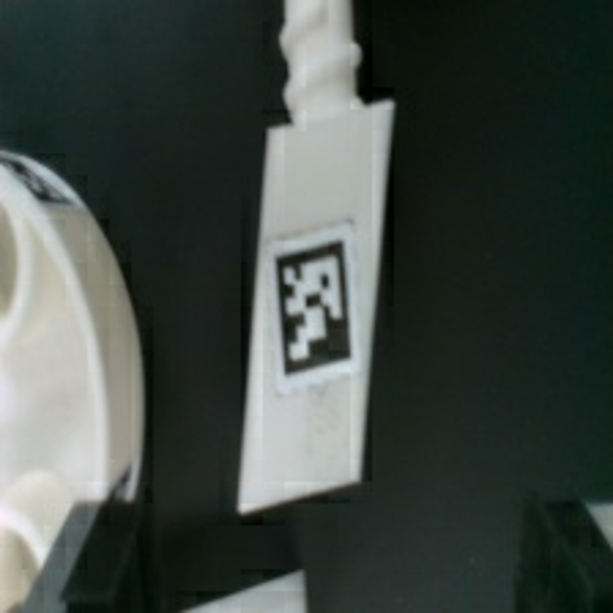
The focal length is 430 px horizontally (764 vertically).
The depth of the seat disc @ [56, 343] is 145mm.
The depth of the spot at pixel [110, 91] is 152mm.
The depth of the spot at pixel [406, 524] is 166mm.
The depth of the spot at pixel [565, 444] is 168mm.
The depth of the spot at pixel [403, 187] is 160mm.
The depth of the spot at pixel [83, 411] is 147mm.
